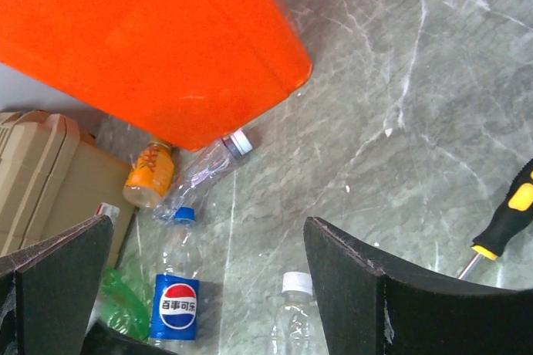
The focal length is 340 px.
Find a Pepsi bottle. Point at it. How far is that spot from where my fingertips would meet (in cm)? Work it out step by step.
Where the fingertips would meet: at (207, 224), depth ~ 14.9 cm
Pepsi bottle: at (179, 303), depth ~ 40.6 cm
Forward = object depth - fingertip depth = 40.6 - 14.9 = 25.7 cm
Right of the fingertips ~ -4.4 cm
Down from the fingertips ~ 12.9 cm
Total distance = sqrt(forward**2 + right**2 + down**2) = sqrt(25.7**2 + (-4.4)**2 + 12.9**2) = 29.1 cm
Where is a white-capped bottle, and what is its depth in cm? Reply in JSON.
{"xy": [292, 322], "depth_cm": 36.0}
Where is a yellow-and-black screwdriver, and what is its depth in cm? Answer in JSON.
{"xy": [508, 211], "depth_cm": 26.2}
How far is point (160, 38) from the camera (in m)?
0.342
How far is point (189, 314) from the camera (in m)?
0.407
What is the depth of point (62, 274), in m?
0.104
